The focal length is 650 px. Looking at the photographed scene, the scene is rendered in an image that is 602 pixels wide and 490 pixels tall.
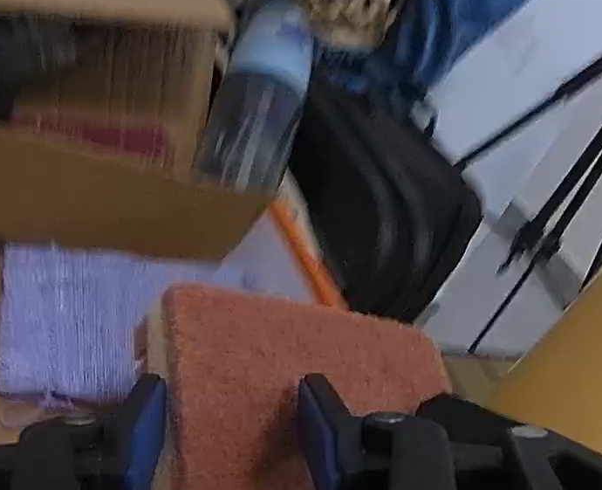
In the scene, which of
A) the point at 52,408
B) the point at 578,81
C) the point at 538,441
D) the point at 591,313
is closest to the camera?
the point at 538,441

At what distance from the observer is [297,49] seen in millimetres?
527

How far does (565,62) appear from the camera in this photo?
1145mm

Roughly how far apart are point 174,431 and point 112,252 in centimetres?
22.7

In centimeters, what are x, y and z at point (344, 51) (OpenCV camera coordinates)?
(5.4, -22.9, 74.7)

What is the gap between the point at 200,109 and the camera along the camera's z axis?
0.487 meters

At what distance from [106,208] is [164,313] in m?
0.189

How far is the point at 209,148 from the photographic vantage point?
0.490 metres

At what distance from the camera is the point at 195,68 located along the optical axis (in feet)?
1.549

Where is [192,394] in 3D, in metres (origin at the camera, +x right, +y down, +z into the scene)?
(-0.025, 0.034, 0.146)

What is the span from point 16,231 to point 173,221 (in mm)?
86

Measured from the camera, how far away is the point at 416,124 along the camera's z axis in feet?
2.534

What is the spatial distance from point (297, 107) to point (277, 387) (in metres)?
0.381

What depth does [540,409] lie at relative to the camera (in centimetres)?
31.3

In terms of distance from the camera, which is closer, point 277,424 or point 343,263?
point 277,424

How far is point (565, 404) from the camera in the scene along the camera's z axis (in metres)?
0.301

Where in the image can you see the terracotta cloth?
(296, 370)

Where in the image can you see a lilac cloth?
(60,322)

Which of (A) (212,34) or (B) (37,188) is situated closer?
(B) (37,188)
